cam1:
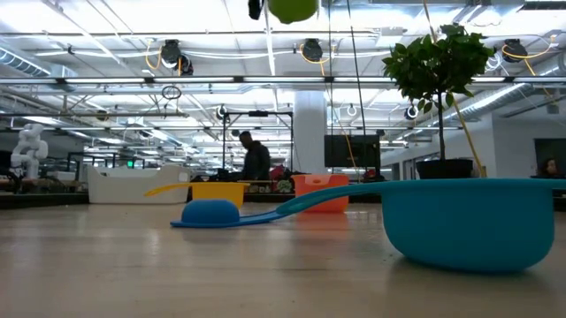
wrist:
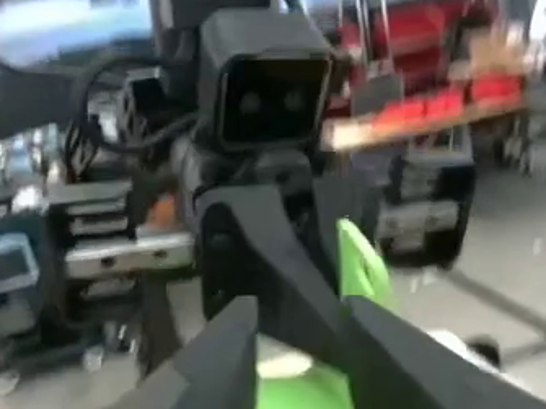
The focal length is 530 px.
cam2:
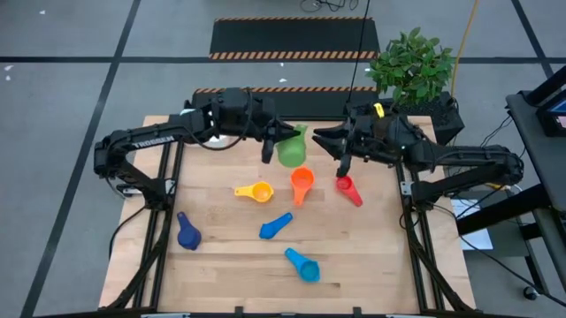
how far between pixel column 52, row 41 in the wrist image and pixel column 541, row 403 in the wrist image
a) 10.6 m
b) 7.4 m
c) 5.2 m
c
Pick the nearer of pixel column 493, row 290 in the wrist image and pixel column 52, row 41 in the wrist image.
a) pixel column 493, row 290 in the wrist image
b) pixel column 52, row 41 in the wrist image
a
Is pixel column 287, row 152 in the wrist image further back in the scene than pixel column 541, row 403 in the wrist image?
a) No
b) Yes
b
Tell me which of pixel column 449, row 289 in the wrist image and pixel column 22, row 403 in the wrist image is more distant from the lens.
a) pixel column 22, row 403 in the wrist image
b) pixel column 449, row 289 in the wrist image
b
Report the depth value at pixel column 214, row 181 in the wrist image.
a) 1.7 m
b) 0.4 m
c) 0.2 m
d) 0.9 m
c
